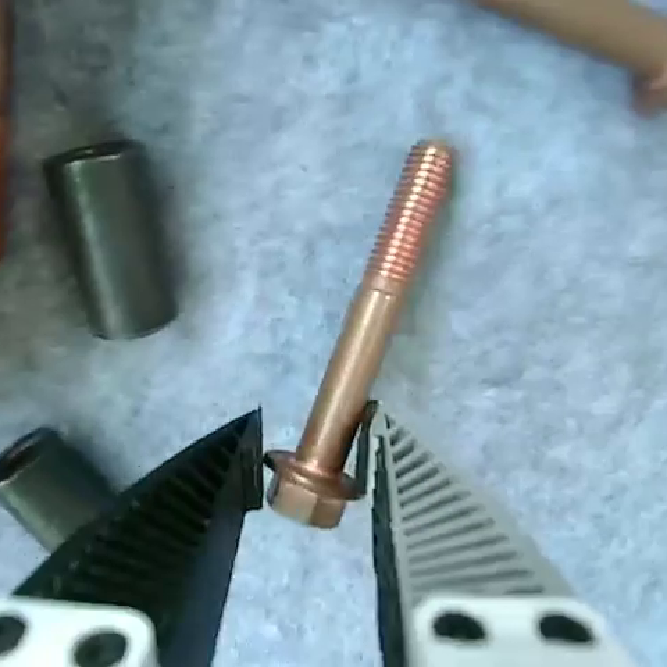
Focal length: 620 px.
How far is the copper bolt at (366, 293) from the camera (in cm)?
11.7
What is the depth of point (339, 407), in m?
0.124
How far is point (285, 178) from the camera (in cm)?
12.0
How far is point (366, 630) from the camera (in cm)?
17.5
